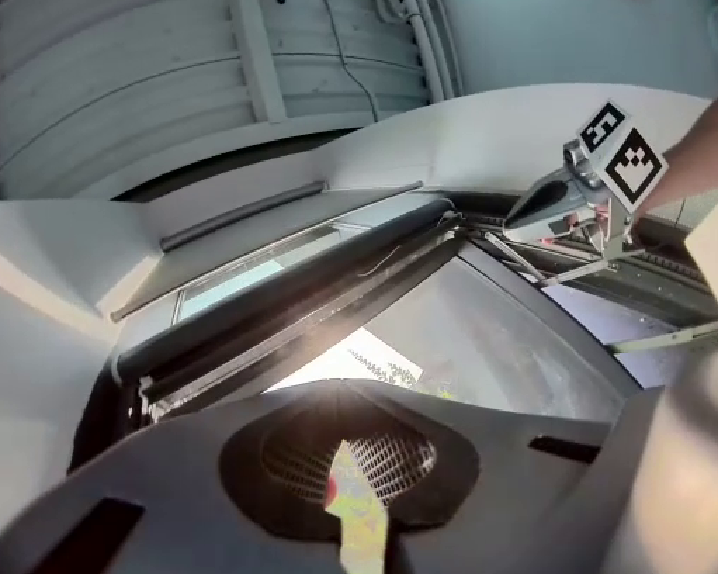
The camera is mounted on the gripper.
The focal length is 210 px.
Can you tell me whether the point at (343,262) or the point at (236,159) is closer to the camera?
The point at (343,262)
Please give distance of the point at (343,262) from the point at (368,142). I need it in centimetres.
54.7 centimeters
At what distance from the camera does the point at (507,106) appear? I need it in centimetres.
29.2 centimeters
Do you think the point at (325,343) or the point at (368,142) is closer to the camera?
The point at (325,343)
